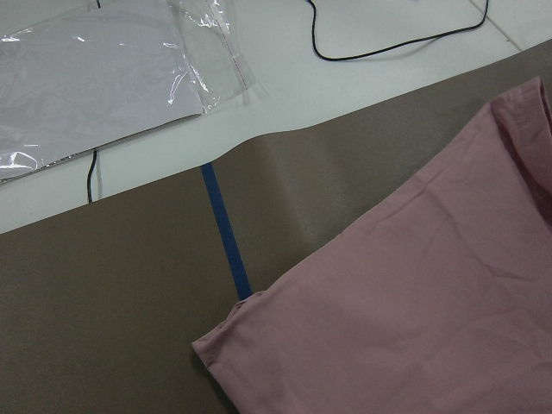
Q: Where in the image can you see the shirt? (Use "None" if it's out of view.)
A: (259, 346)
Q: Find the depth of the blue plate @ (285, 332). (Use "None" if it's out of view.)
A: None
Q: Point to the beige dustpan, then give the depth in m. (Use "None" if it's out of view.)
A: None
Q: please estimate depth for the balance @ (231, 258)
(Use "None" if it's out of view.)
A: None
